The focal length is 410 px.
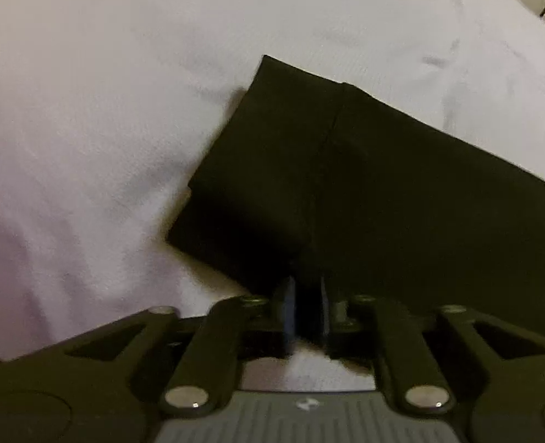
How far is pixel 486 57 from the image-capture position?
530mm

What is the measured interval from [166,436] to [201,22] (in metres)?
0.26

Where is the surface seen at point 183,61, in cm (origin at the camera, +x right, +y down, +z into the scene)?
(-5.3, -9.3, 22.6)

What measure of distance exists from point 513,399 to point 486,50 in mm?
648

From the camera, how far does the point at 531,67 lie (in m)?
0.62

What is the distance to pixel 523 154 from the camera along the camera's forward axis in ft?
1.27

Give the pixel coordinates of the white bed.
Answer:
(40,76)

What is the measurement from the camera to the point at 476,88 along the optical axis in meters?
0.44

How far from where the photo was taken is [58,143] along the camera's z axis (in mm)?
171

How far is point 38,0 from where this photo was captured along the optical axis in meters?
0.20

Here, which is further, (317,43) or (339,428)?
(317,43)

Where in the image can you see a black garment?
[369,181]

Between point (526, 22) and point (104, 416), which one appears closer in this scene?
point (104, 416)

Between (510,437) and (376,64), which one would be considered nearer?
(510,437)

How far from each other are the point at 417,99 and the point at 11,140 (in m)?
0.32

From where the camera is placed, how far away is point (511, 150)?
1.248 ft

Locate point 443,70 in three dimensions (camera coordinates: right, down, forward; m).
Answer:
(0.195, -0.171, 0.422)

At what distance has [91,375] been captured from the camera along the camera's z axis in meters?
0.07

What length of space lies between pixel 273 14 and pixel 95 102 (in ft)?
0.58
